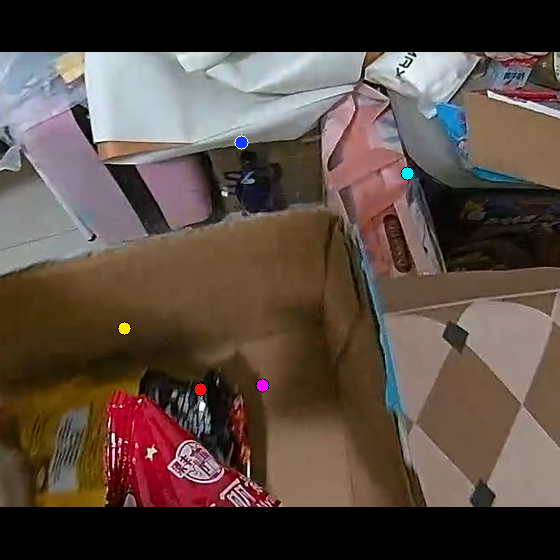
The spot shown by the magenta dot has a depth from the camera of 233 mm.
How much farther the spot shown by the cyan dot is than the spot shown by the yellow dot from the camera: 476 mm.
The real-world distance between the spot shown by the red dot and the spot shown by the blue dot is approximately 552 mm.
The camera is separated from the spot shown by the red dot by 207 mm.
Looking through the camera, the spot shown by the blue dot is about 706 mm away.
